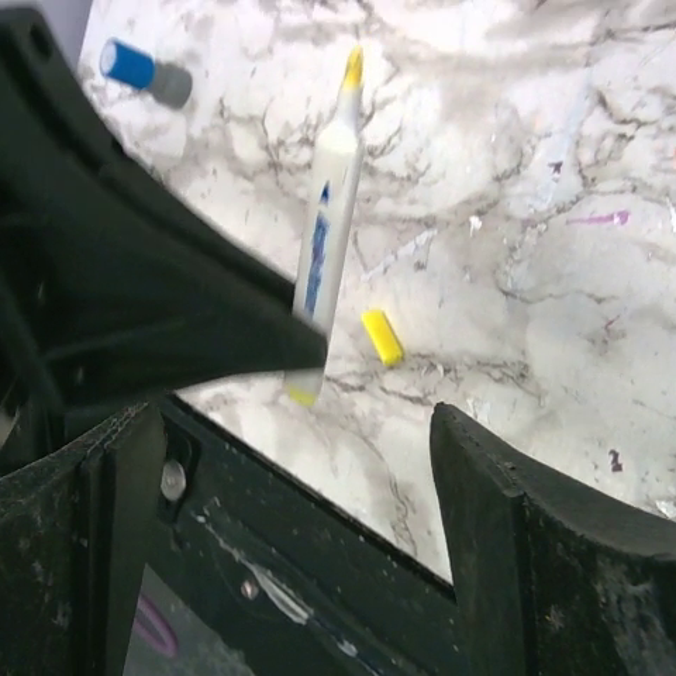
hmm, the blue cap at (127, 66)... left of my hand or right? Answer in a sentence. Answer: The blue cap at (127, 66) lies to the gripper's left.
